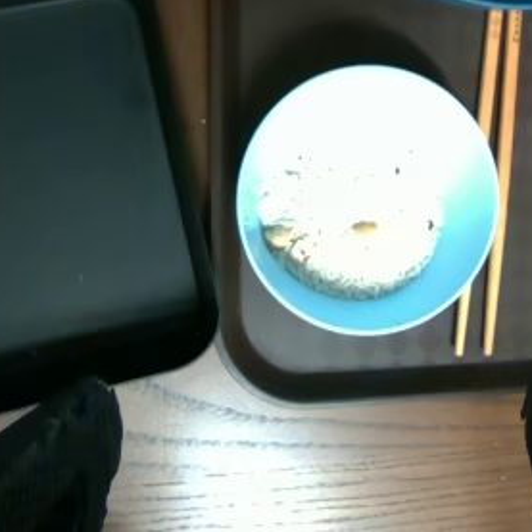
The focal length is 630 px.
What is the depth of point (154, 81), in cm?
30.6
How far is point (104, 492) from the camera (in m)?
0.09
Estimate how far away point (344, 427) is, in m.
0.33
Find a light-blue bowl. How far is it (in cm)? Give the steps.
Position in the image: (365, 112)
Edge pixels: (307, 321), (427, 80)
Apparent span = sqrt((427 - 307)^2 + (321 - 80)^2) = 269 px
Real span: about 12.1 cm
Distance from the camera = focal length * real span / apparent span = 630 * 12.1 / 269 = 28.3 cm
